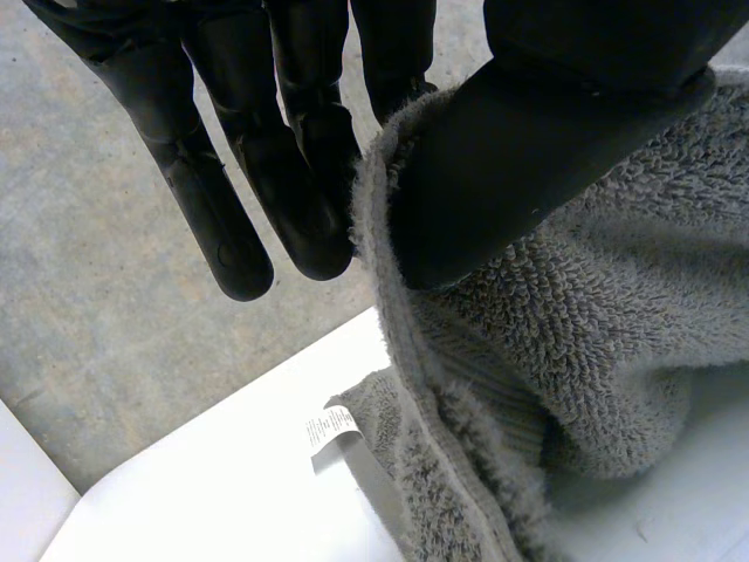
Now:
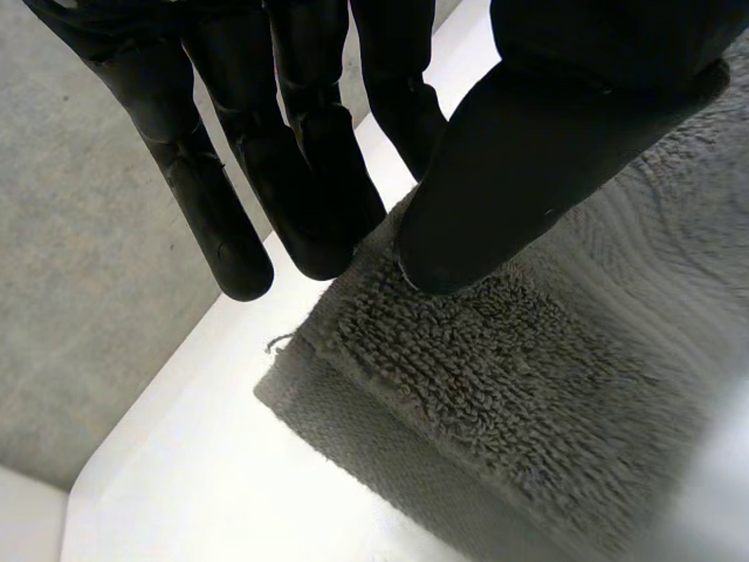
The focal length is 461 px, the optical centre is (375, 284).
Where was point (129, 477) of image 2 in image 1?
[134, 511]
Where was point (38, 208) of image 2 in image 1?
[175, 205]
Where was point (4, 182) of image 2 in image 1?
[159, 173]
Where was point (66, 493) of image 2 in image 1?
[77, 496]
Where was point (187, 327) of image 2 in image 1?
[262, 368]
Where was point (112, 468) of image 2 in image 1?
[127, 491]
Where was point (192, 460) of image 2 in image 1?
[199, 529]
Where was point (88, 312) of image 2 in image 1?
[177, 317]
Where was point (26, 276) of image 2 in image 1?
[139, 264]
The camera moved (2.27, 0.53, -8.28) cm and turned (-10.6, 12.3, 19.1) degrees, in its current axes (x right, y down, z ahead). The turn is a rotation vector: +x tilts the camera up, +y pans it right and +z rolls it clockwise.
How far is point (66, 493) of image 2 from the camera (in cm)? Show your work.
Same point in image 1: (77, 496)
Lens distortion: small
With the camera's turn undone = (77, 496) rotated by (10.6, -12.3, -19.1) degrees = (36, 530)
Disparity in y = 530 - 493 = 37 px
Pixels from centre = 530 - 284 = 246 px
Depth = (focal length * move down - pixels from centre * move ahead) / disparity = (461 * 0.53 - 246 * (-8.28)) / 37 = (244.33 - (-2036.88)) / 37 = 2281.21 / 37 = 61.7 cm
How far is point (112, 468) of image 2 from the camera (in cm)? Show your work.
Same point in image 1: (127, 491)
Lens distortion: small
With the camera's turn undone = (127, 491) rotated by (10.6, -12.3, -19.1) degrees = (88, 503)
Disparity in y = 503 - 468 = 35 px
Pixels from centre = 503 - 284 = 219 px
Depth = (focal length * move down - pixels from centre * move ahead) / disparity = (461 * 0.53 - 219 * (-8.28)) / 35 = (244.33 - (-1813.32)) / 35 = 2057.65 / 35 = 58.8 cm
